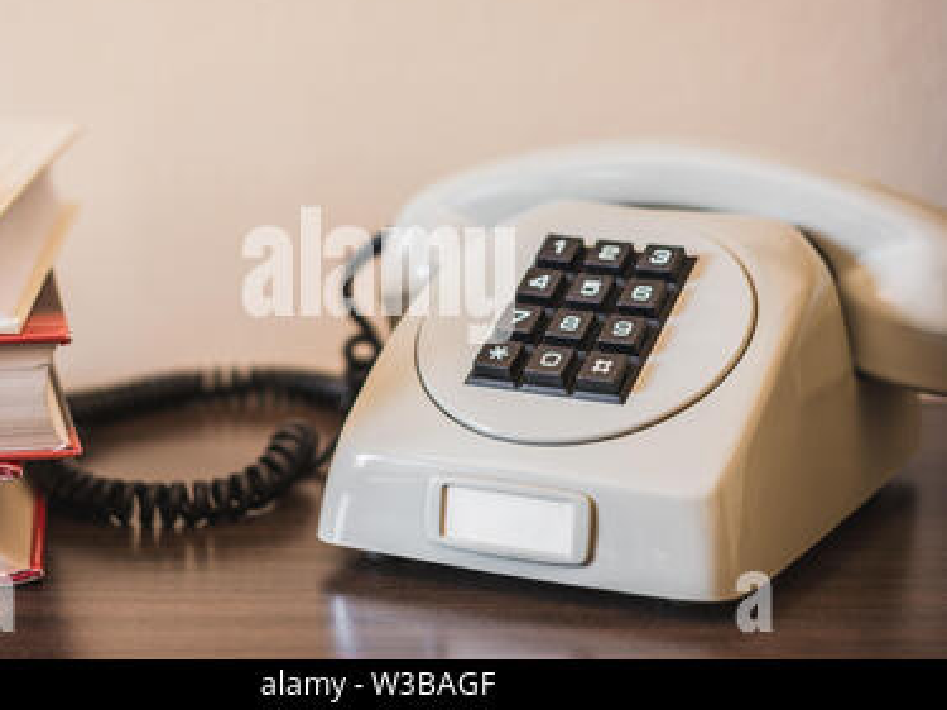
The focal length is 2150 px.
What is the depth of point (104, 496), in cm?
82.5
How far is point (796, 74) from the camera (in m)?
0.963
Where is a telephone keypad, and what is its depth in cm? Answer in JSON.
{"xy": [584, 319], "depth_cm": 76.8}
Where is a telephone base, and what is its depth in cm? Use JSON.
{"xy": [632, 471], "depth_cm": 71.3}
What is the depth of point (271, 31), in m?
0.988
